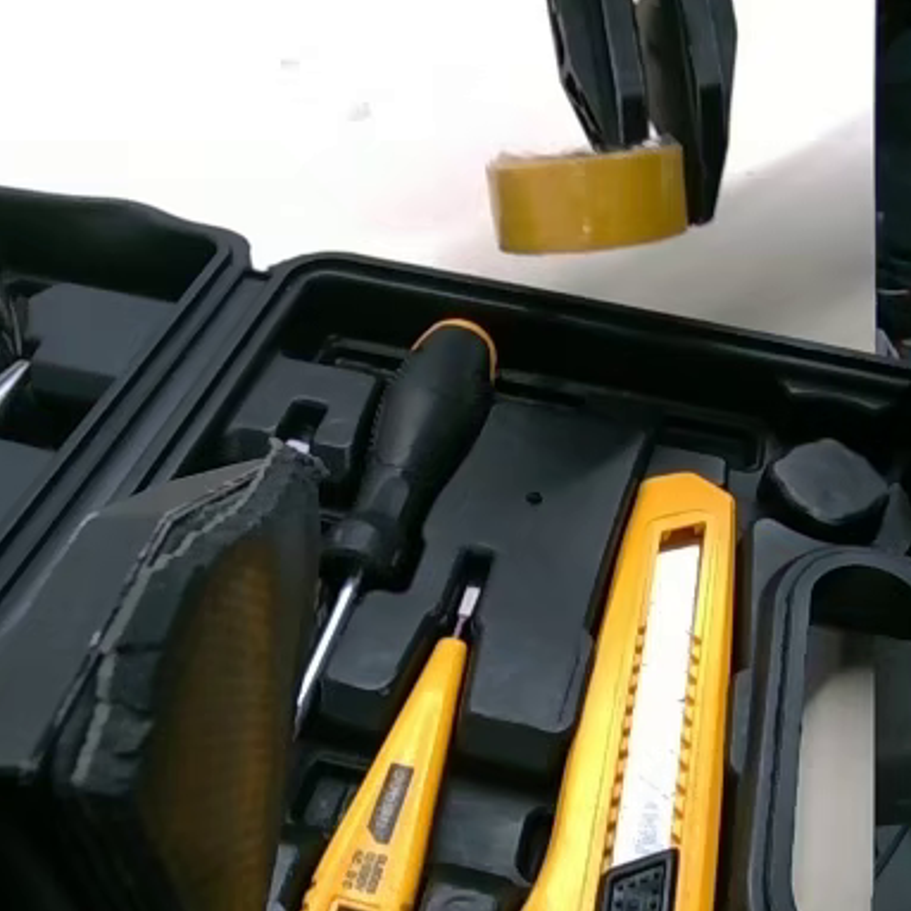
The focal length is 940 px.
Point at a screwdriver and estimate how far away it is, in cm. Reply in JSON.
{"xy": [360, 897], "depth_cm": 15.8}
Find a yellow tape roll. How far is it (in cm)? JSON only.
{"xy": [555, 203], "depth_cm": 20.5}
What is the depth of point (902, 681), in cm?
21.0
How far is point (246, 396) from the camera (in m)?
0.228
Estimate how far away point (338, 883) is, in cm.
16.0
